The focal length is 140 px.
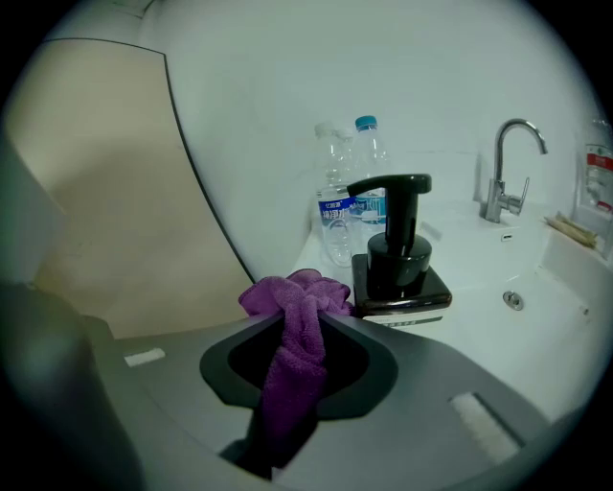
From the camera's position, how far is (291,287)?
115 mm

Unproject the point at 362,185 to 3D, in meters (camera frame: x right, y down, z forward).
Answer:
(0.035, -0.036, 0.084)

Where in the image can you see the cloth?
(293, 375)

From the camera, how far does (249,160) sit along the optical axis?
1.190ft

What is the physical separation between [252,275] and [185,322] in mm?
286

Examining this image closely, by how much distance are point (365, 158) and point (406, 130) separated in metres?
0.206

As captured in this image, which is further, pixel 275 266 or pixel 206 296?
pixel 275 266

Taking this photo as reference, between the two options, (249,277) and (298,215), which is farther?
(249,277)

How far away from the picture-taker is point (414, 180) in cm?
6.5

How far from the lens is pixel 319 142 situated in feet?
0.638

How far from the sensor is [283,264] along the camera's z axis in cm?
48.9

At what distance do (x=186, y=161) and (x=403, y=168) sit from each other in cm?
66.2

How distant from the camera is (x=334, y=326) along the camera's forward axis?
7.8 centimetres

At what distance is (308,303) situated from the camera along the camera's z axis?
3.97 inches

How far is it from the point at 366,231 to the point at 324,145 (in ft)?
0.474

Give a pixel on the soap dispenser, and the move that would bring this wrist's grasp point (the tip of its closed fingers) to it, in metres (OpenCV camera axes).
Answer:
(397, 258), offset (0.064, -0.043, -0.025)

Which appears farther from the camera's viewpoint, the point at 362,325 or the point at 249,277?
the point at 249,277

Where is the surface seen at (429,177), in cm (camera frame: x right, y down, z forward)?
(7.1, -3.7, 6.4)

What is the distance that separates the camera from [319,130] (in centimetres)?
18.5
